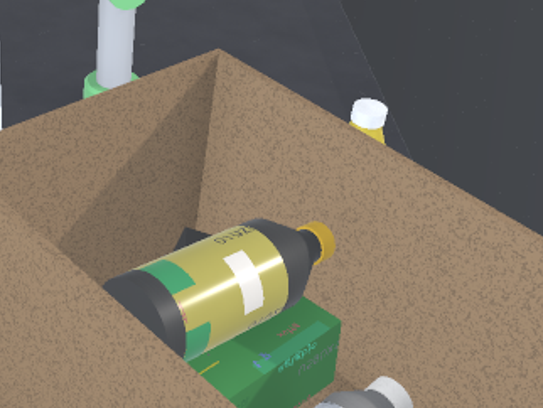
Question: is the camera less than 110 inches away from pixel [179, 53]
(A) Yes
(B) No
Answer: (A) Yes

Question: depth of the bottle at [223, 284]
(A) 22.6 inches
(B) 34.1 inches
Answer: (A) 22.6 inches

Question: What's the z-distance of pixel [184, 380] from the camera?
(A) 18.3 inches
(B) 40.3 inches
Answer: (A) 18.3 inches

